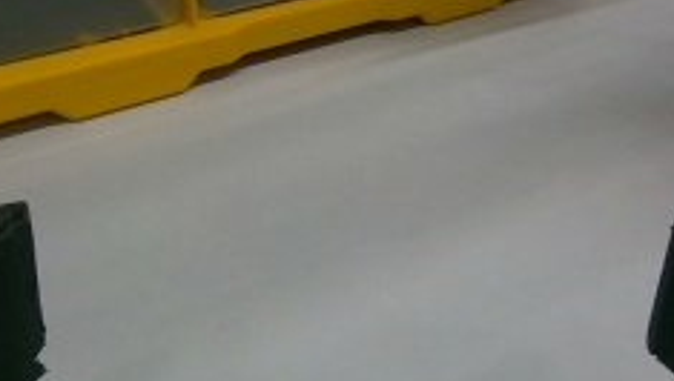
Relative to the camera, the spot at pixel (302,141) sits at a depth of 249 mm.
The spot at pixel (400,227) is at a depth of 216 mm.
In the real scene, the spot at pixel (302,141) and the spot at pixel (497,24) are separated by 155 mm, point to point.
